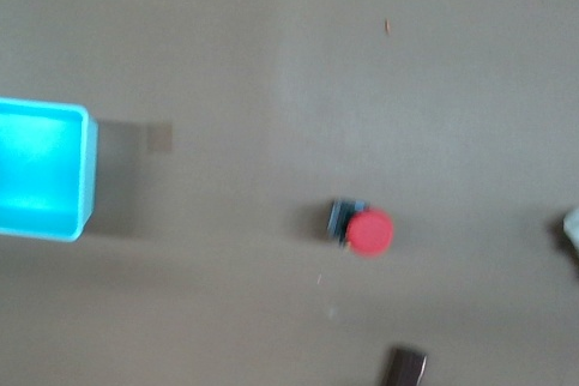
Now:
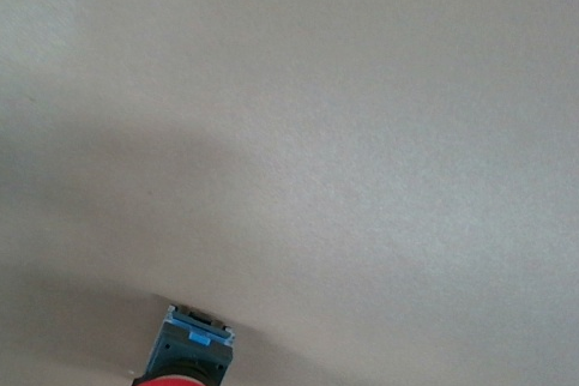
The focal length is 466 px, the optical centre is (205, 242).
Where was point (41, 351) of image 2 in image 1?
[267, 231]
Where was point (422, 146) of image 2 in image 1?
[426, 97]
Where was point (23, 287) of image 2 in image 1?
[255, 202]
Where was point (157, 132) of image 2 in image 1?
[306, 117]
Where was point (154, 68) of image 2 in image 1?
[300, 89]
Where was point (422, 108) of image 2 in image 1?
[423, 80]
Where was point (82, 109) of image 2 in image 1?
[271, 114]
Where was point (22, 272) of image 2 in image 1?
[254, 195]
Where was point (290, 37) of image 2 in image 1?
[359, 62]
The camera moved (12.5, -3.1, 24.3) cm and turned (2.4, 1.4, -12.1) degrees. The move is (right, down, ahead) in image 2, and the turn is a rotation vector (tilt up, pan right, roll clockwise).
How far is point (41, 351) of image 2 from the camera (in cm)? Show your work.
In image 1: (267, 231)
Lens distortion: small
Corrected for the turn = (267, 231) rotated by (-2.4, -1.4, 12.1) degrees = (254, 262)
Disparity in x = 254 - 41 = 213 px
Pixels from centre = 254 - 205 = 49 px
Depth = (focal length * move right - pixels from centre * move ahead) / disparity = (466 * 12.5 - 49 * 24.3) / 213 = (5825 - 1190.7) / 213 = 4634.3 / 213 = 21.8 cm
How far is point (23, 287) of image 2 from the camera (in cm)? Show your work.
In image 1: (255, 202)
Lens distortion: small
Corrected for the turn = (255, 202) rotated by (-2.4, -1.4, 12.1) degrees = (249, 232)
Disparity in x = 249 - 23 = 226 px
Pixels from centre = 249 - 205 = 44 px
Depth = (focal length * move right - pixels from centre * move ahead) / disparity = (466 * 12.5 - 44 * 24.3) / 226 = (5825 - 1069.2) / 226 = 4755.8 / 226 = 21.0 cm
